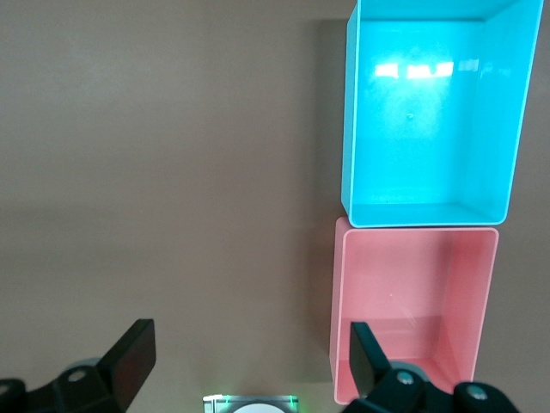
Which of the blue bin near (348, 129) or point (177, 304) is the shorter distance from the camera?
blue bin near (348, 129)
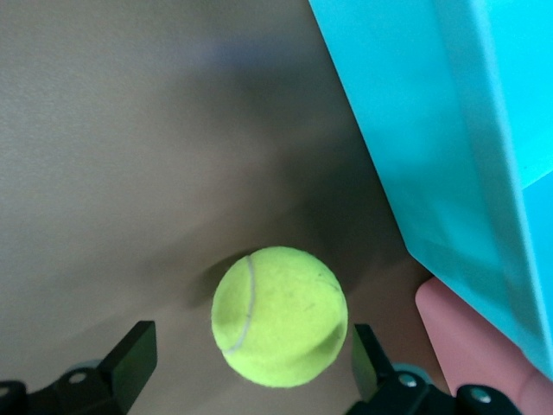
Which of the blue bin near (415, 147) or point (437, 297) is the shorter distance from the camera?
blue bin near (415, 147)
